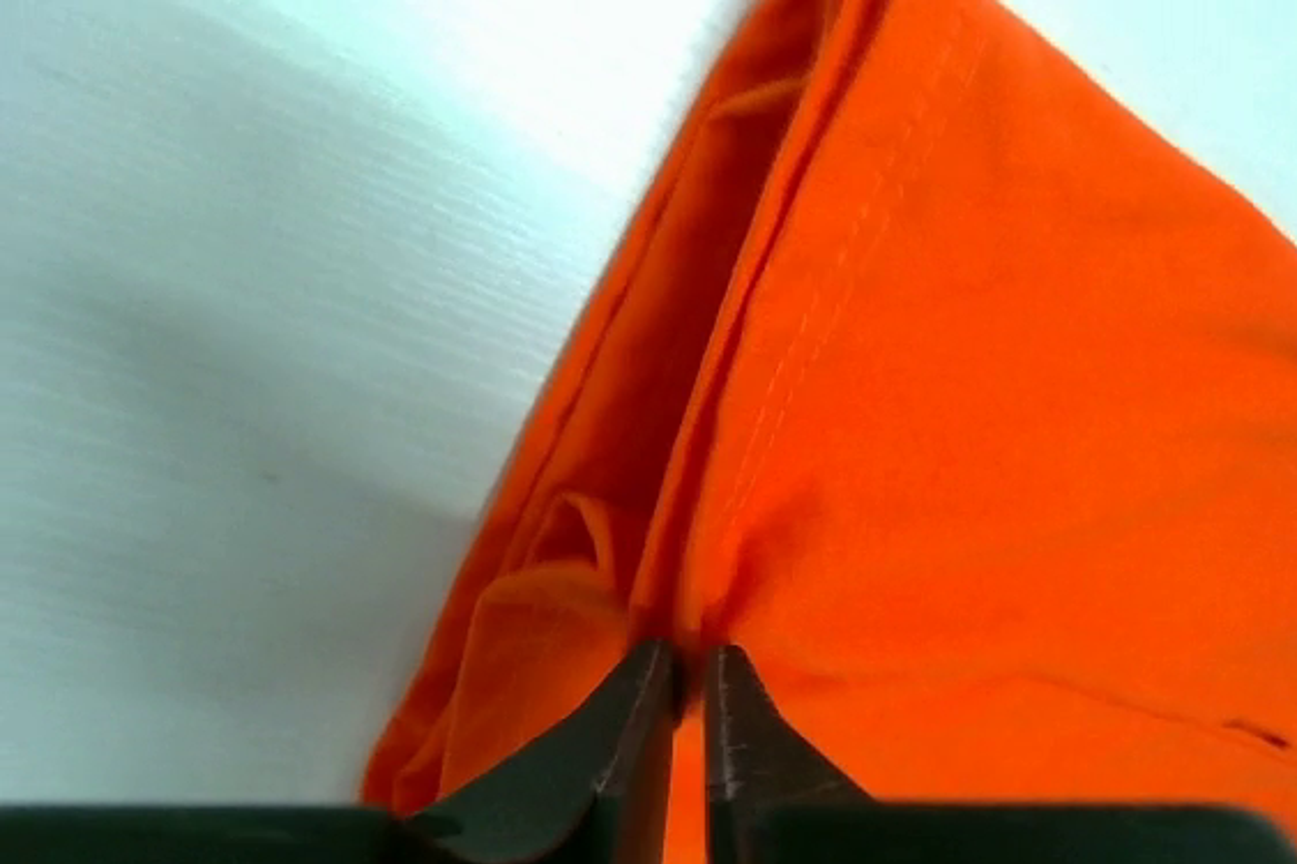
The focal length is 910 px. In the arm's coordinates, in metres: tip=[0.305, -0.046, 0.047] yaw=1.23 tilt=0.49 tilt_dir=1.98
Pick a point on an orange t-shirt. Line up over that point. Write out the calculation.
Orange t-shirt: pixel (950, 404)
Spot straight below the gripper: (663, 621)
Gap right in the image ≈ 0.070 m
Gap up in the image ≈ 0.022 m
Image right, in the arm's axes = (cos(yaw), sin(yaw)) = (cos(1.23), sin(1.23)) = (0.334, 0.942)
Image up, in the arm's axes = (-sin(yaw), cos(yaw)) = (-0.942, 0.334)
Move = gap right · image right + gap up · image up = 0.070 · (0.334, 0.942) + 0.022 · (-0.942, 0.334) = (0.003, 0.073) m
New position = tip + move = (0.305, -0.046) + (0.003, 0.073) = (0.308, 0.027) m
Length of the move = √(0.003² + 0.073²) = 0.073 m
Lined up to begin with (within 0.02 m)? 0.073 ≥ 0.02, so no
